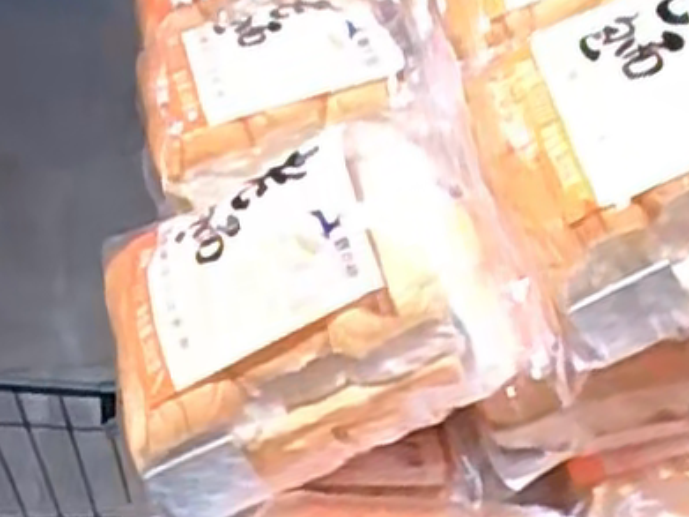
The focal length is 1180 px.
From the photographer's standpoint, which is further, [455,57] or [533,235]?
[455,57]

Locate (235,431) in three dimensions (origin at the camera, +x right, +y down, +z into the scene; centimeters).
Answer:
(-5.5, 8.6, 58.4)

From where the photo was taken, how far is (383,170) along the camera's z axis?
629 mm

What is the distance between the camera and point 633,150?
527mm

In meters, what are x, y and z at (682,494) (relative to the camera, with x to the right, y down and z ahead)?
(0.170, 0.120, 0.617)

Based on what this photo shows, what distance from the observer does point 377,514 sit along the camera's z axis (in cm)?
59.8

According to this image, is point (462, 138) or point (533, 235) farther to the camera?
point (462, 138)

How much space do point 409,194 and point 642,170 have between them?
5.73 inches

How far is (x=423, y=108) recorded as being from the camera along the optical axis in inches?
26.13

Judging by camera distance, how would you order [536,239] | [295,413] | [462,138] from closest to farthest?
[536,239]
[295,413]
[462,138]

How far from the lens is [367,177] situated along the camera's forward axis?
0.625m

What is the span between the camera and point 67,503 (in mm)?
1001

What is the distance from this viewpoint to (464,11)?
27.45 inches

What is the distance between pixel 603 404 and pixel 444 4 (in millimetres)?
251

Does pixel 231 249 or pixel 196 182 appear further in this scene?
pixel 196 182

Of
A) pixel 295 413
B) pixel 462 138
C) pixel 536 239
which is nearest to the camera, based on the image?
pixel 536 239

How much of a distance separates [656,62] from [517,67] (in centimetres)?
7.5

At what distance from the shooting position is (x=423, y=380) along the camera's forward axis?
0.593 meters

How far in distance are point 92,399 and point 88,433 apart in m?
0.041

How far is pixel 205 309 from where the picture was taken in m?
0.577

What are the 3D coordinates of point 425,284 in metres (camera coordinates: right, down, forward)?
(0.038, 0.013, 0.563)

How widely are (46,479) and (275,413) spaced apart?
460mm

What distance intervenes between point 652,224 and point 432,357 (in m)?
0.123
